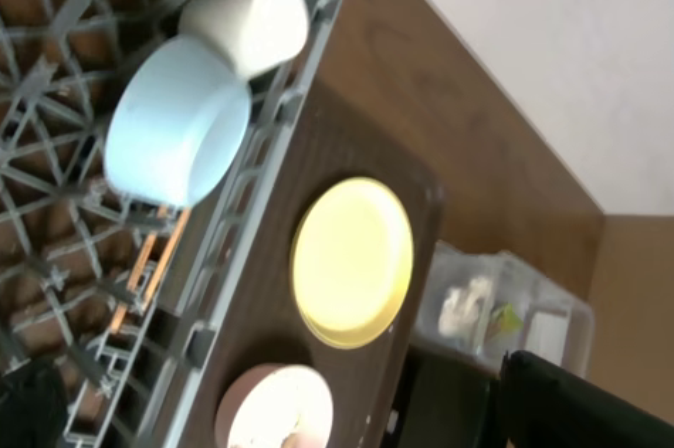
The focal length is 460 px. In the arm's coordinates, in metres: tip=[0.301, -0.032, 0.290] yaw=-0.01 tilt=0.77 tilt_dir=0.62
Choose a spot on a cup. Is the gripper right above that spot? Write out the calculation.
Cup: at (180, 115)
Spot straight below the gripper: (23, 250)
Error right in the image ≈ 0.066 m
Error up in the image ≈ 0.087 m
Image right, in the arm's axes = (cos(yaw), sin(yaw)) = (cos(-0.01), sin(-0.01)) = (1.000, -0.010)
Image up, in the arm's axes = (-sin(yaw), cos(yaw)) = (0.010, 1.000)
Move = error right × image right + error up × image up = 0.066 × (1.000, -0.010) + 0.087 × (0.010, 1.000) = (0.067, 0.086) m
Target = tip + move = (0.301, -0.032) + (0.067, 0.086) = (0.368, 0.054) m
Length of the move = √(0.067² + 0.086²) = 0.109 m
Lined up (within 0.02 m)? 0.109 ≥ 0.02, so no
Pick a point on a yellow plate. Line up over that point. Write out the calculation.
Yellow plate: at (354, 237)
Spot straight below the gripper: (23, 250)
Error right in the image ≈ 0.333 m
Error up in the image ≈ -0.004 m
Image right, in the arm's axes = (cos(yaw), sin(yaw)) = (cos(-0.01), sin(-0.01)) = (1.000, -0.010)
Image up, in the arm's axes = (-sin(yaw), cos(yaw)) = (0.010, 1.000)
Move = error right × image right + error up × image up = 0.333 × (1.000, -0.010) + (-0.004) × (0.010, 1.000) = (0.333, -0.007) m
Target = tip + move = (0.301, -0.032) + (0.333, -0.007) = (0.634, -0.039) m
Length of the move = √(0.333² + (-0.007)²) = 0.333 m
Already lined up (within 0.02 m)? 0.333 ≥ 0.02, so no
